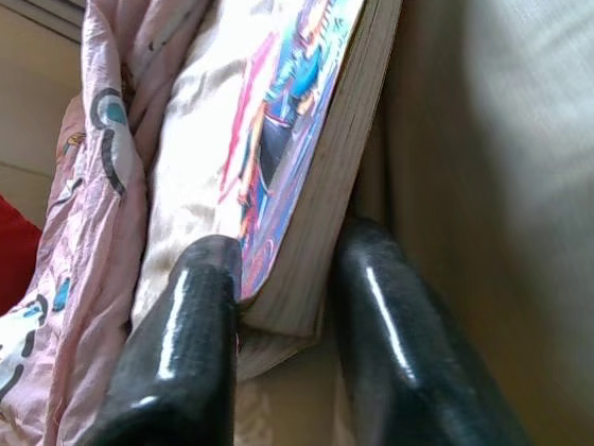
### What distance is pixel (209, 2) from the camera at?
It's about 47.3 cm away.

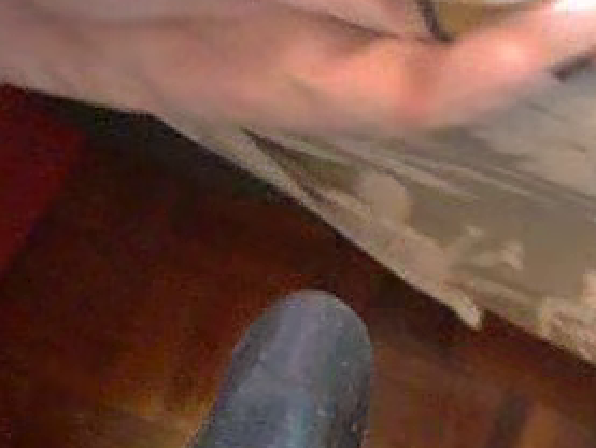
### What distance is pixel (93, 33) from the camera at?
It's about 32.9 cm away.

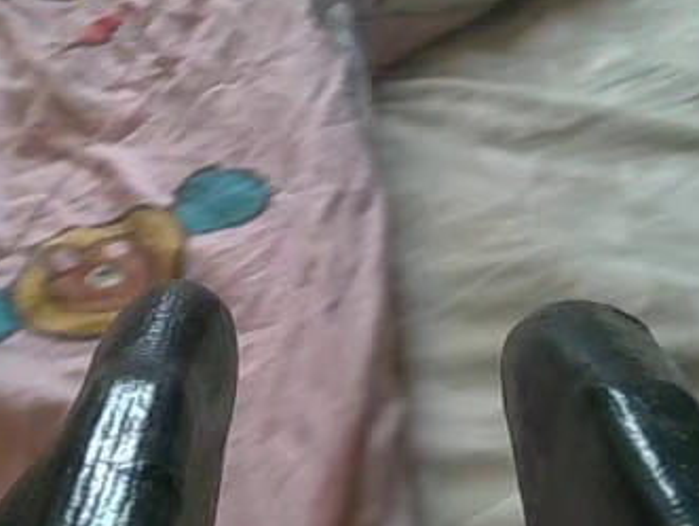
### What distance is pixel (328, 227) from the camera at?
It's about 30.9 cm away.

